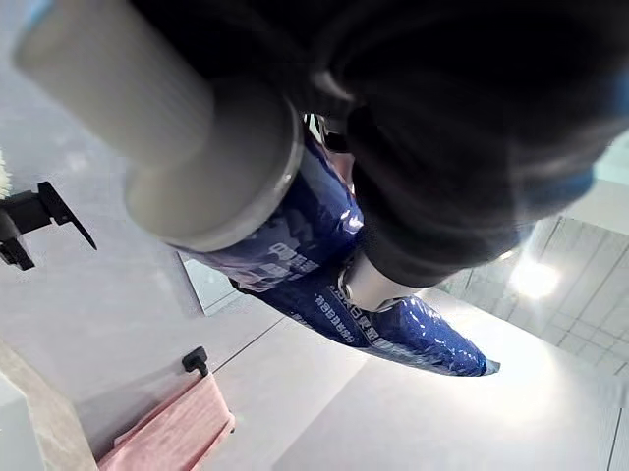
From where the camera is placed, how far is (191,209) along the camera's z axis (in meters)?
0.072

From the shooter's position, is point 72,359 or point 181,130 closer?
point 181,130

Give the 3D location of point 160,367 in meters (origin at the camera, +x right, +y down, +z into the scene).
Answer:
(-0.379, 0.285, 0.691)

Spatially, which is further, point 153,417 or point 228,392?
point 228,392

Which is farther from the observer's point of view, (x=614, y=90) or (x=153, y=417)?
(x=153, y=417)

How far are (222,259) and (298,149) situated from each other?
3.7 cm

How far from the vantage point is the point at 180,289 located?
0.655 m

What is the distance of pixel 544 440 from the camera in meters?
1.107

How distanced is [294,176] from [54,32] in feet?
0.169

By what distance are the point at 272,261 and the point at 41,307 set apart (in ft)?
1.887

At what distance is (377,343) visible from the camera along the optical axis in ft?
0.428

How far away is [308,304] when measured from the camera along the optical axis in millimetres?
106

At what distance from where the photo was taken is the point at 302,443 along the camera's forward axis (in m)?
1.030

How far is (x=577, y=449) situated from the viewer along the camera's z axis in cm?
108.7

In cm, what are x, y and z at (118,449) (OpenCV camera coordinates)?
(-41.6, 41.5, 59.6)

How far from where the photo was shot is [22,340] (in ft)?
1.502

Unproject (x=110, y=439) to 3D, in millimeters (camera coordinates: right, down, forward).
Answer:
(-473, 431, 655)

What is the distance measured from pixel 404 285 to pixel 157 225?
0.074 metres

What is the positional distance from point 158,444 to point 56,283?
1.498ft

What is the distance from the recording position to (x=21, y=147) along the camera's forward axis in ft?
1.187

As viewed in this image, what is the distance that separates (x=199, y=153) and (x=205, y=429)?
0.930 m

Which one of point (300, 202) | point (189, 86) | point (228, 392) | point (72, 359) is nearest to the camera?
point (189, 86)

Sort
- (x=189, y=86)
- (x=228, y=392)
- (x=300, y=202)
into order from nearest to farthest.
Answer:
(x=189, y=86) < (x=300, y=202) < (x=228, y=392)
